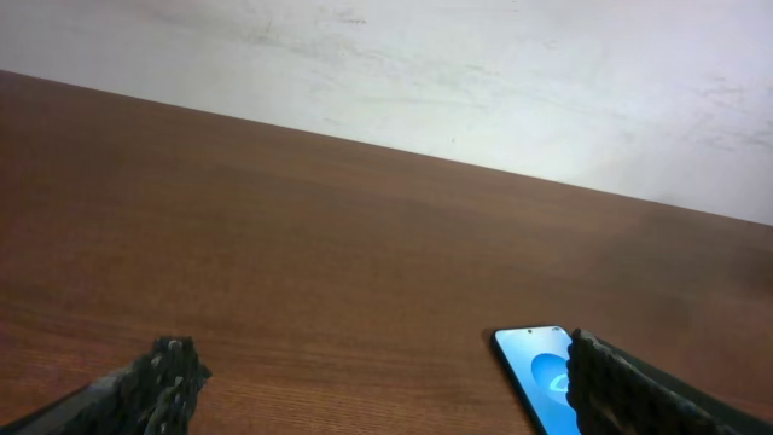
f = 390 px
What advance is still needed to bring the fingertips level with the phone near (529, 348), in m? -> 0.172m.
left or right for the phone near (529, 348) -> I'm going with right.
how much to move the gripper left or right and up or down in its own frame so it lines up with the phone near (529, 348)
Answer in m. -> Shift 0.118m to the right and 0.166m down.
